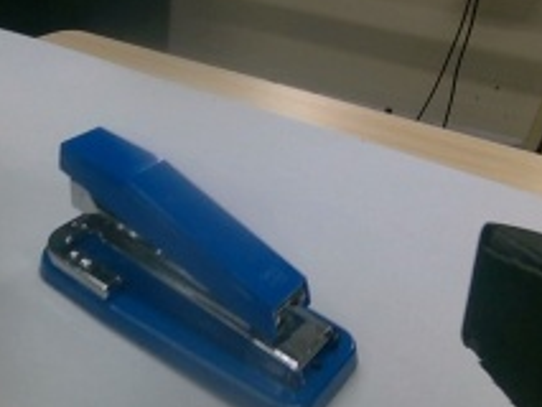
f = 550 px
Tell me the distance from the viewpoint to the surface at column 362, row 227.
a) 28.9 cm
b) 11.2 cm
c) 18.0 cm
a)
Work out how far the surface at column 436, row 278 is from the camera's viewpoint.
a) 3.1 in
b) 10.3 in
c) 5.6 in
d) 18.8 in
b)
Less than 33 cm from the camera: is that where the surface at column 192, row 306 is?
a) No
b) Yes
b)
